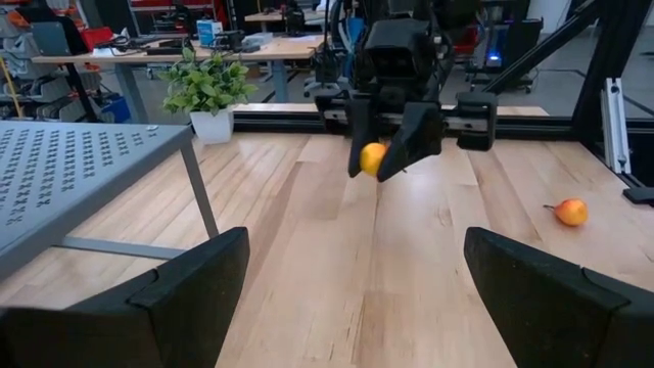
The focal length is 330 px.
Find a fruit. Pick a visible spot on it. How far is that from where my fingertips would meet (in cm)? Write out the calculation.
Where the fingertips would meet: at (360, 245), depth ~ 11.0 cm
Fruit: at (373, 152), depth ~ 29.6 cm
Forward = object depth - fingertip depth = 29.6 - 11.0 = 18.6 cm
Right of the fingertips ~ 2.9 cm
Down from the fingertips ~ -5.0 cm
Distance = sqrt(forward**2 + right**2 + down**2) = sqrt(18.6**2 + 2.9**2 + (-5.0)**2) = 19.5 cm
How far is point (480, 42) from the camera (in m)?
3.602
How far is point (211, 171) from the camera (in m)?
0.542
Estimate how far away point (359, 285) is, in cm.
32.3
